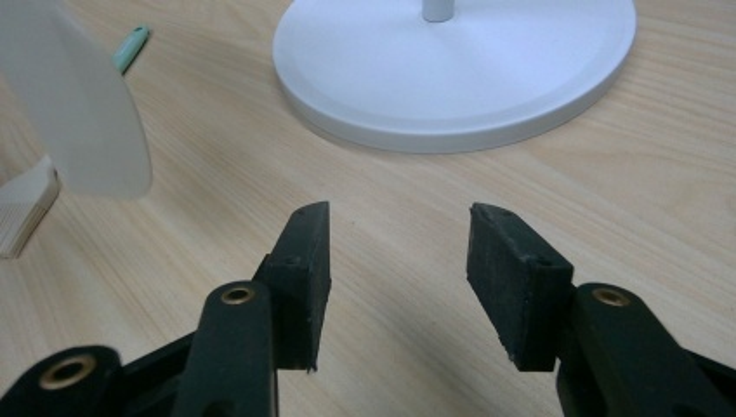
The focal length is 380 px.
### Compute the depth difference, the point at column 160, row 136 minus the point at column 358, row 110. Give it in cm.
3.0 centimeters

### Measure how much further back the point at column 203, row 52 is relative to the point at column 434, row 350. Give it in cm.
13.5 centimeters

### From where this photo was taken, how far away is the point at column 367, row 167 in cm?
18.3 centimeters

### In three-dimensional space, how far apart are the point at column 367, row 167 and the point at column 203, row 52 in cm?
16.9 centimeters

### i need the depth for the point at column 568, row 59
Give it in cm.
18.8 centimeters

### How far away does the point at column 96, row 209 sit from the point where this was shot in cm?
19.4 centimeters

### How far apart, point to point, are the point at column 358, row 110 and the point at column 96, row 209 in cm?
14.5 centimeters

